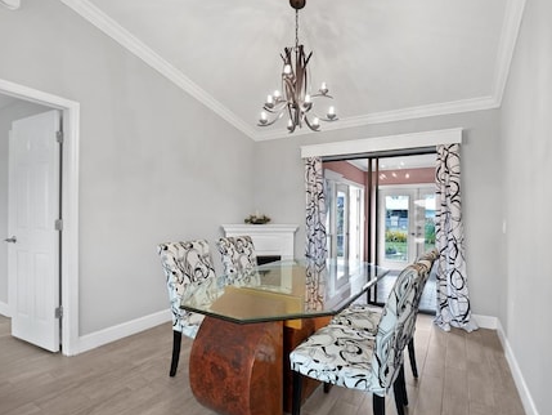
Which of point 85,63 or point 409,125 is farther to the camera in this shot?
point 409,125

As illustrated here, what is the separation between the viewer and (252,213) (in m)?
4.92

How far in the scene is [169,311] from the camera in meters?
3.67

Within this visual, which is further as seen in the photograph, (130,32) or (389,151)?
(389,151)

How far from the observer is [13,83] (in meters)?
2.55

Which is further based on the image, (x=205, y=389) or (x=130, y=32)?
(x=130, y=32)

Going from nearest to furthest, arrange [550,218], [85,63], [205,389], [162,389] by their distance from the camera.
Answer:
[550,218]
[205,389]
[162,389]
[85,63]

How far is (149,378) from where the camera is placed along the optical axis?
2.37m

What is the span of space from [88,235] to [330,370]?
8.42 feet

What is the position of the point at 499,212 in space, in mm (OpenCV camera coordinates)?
(2464, 55, 3151)

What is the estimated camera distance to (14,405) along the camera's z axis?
209 cm

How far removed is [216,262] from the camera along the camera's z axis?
4354 millimetres

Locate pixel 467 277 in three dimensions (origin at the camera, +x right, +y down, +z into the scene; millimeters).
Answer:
(2227, 815, 3317)

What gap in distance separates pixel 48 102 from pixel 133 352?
7.55ft

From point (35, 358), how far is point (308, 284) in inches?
98.3

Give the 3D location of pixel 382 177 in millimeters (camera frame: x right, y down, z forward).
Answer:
(1540, -418, 4225)

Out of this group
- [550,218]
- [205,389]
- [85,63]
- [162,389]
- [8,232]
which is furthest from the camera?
[8,232]

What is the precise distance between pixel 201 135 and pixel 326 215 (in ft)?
6.73

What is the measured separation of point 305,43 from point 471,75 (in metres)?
1.72

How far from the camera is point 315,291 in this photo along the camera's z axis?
205 cm

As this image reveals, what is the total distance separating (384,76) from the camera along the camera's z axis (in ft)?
10.8

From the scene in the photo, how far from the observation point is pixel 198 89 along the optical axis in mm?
4017

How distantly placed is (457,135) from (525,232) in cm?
176
